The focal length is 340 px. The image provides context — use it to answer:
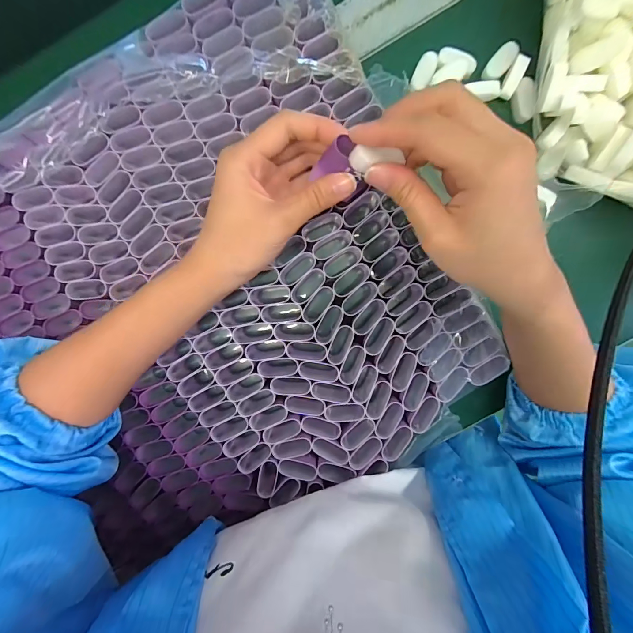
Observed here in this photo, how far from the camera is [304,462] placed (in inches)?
11.74

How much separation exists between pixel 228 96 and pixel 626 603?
1.304ft

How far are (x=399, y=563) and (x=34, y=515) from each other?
0.222 meters

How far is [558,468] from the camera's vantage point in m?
0.257

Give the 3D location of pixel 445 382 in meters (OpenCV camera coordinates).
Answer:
(0.109, 0.055, 0.284)

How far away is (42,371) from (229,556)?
176mm

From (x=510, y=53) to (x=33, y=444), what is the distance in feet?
1.559

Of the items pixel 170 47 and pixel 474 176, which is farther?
pixel 170 47

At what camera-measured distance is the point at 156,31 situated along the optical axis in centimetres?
26.4

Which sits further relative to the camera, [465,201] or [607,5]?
[607,5]

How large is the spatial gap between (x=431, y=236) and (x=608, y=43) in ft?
0.775

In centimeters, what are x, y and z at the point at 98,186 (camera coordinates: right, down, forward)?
(-17.8, -10.6, 27.6)

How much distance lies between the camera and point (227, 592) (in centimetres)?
19.6

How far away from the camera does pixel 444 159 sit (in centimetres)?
16.6

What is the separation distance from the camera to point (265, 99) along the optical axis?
27.2 centimetres

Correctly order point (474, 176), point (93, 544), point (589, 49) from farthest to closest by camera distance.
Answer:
point (589, 49), point (93, 544), point (474, 176)

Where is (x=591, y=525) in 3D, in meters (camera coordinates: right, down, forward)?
(0.099, 0.075, 0.121)

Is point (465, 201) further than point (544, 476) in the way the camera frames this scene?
No

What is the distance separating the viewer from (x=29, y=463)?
0.219m

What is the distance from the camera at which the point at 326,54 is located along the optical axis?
26.3 cm

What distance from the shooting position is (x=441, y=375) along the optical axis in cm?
28.3

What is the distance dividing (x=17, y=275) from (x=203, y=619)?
0.965 ft

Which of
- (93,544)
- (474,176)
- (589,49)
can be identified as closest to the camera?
(474,176)
